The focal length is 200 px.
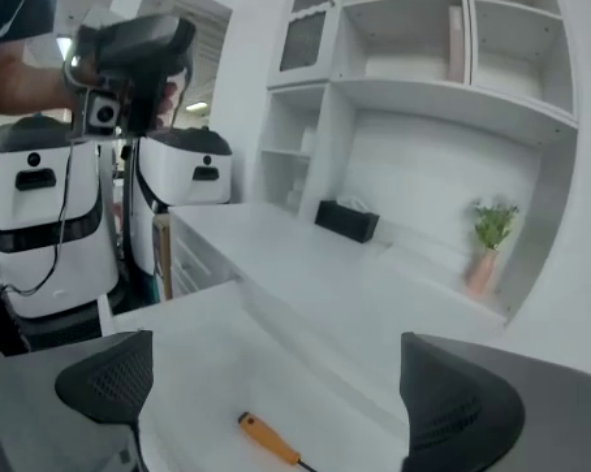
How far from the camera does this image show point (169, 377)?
0.230 m

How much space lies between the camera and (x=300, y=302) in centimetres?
31.3

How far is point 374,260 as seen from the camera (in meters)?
0.546

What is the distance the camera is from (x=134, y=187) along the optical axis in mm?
813

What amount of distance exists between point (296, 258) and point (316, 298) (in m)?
0.142

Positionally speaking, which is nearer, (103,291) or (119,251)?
(103,291)

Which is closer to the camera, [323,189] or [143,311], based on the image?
[143,311]

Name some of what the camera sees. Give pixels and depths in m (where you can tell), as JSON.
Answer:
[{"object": "orange-handled screwdriver", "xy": [283, 447]}, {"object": "small potted plant", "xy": [488, 247]}, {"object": "black tissue box", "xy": [346, 220], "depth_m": 0.695}, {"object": "pulled-out drawer", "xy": [251, 375], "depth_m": 0.281}]

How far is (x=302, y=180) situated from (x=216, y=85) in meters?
1.256

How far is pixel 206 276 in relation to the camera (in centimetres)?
46.6

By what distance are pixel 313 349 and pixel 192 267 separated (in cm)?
40.0

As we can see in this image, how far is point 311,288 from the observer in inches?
14.13

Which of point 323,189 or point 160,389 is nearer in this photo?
point 160,389

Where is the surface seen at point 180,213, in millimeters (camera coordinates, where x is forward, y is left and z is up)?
(555, 360, 71)

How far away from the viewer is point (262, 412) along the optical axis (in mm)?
229

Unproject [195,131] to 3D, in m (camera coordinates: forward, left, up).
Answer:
(0.841, 0.487, 0.524)

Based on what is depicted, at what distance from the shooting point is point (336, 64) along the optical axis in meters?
0.535

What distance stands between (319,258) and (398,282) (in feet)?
0.667
